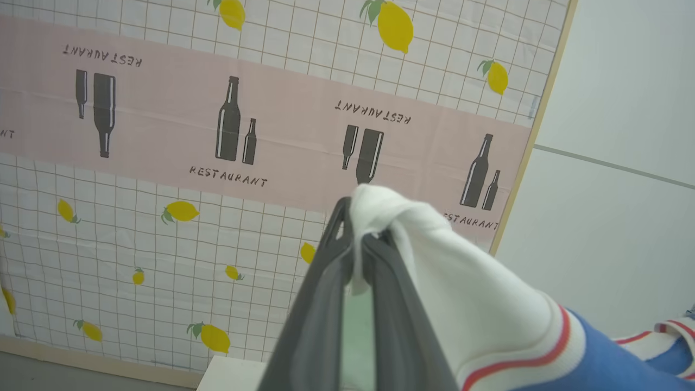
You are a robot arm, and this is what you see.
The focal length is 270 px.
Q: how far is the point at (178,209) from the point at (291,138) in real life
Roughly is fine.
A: It comes to 31 centimeters.
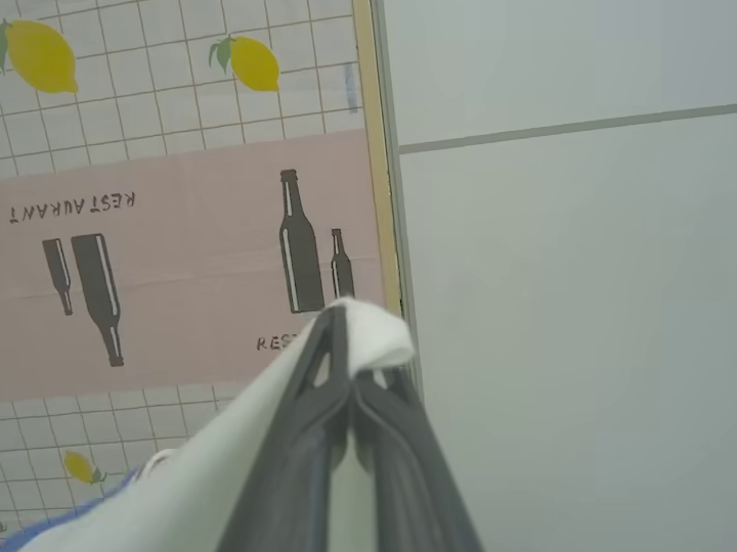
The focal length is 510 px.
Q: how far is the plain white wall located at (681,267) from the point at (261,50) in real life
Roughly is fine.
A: It comes to 71 centimeters.
